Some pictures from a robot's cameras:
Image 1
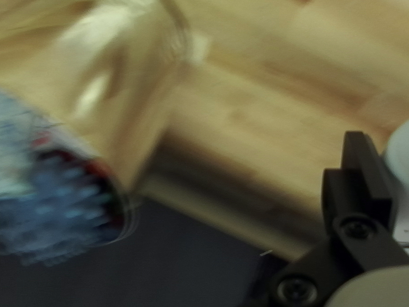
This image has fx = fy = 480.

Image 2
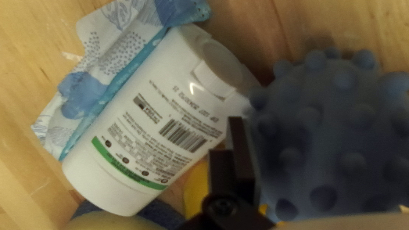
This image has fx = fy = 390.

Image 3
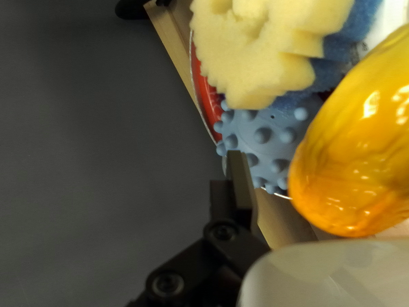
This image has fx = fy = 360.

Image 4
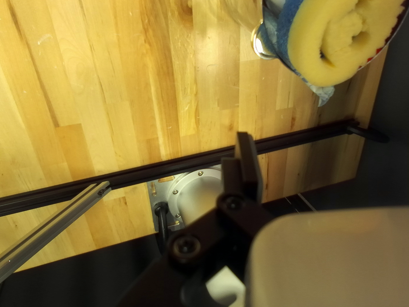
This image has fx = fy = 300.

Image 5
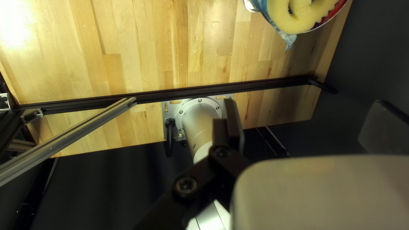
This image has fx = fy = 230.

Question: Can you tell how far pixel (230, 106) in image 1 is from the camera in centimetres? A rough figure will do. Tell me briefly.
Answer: Roughly 46 cm.

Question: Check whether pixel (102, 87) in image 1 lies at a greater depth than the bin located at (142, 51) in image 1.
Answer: No

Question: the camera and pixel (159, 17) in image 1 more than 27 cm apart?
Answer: Yes

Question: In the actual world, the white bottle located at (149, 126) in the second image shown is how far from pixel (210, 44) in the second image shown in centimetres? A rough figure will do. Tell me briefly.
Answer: Roughly 5 cm in a straight line.

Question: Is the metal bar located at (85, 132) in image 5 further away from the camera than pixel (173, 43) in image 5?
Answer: No

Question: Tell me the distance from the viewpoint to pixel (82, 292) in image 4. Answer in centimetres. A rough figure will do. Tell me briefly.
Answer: Somewhere near 72 cm.

